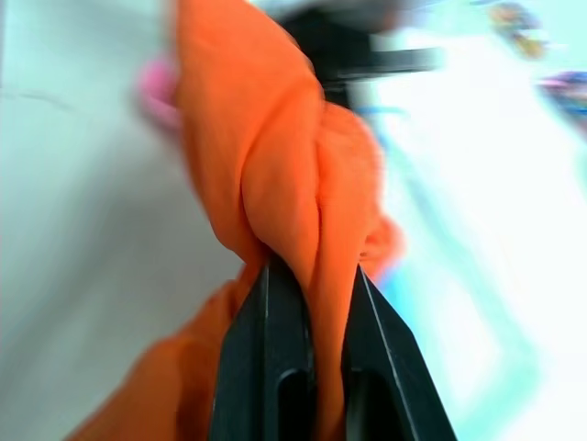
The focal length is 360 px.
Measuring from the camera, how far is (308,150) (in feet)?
0.292

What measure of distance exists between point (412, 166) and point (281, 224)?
32.4 cm

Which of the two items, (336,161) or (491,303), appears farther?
(491,303)

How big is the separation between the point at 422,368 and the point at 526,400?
1.034 feet

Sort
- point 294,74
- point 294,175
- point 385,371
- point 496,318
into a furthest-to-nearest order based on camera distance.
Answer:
point 496,318 > point 294,74 > point 294,175 > point 385,371

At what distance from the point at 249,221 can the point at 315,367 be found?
1.48 inches

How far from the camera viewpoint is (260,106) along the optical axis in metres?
0.101

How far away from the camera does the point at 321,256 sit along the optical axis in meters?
0.068

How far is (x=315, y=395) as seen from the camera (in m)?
0.061

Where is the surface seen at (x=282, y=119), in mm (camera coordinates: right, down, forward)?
(-2, -27, 98)

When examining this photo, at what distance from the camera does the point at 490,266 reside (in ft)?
1.150

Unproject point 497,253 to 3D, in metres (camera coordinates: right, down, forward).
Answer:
(0.212, 0.034, 0.365)

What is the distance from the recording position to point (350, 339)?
0.061 metres

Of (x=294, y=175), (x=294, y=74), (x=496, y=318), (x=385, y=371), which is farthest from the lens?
(x=496, y=318)

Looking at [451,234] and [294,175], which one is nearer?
[294,175]

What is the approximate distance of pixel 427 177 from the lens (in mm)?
373

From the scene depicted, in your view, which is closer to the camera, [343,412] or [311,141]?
[343,412]

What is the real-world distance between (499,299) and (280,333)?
342mm

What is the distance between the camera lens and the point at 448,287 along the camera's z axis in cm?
31.8

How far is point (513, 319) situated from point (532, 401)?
0.068m

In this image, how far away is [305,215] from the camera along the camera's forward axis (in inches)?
2.89

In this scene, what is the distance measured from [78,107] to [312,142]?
0.257 metres

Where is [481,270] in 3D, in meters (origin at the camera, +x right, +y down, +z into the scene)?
(0.184, 0.048, 0.343)
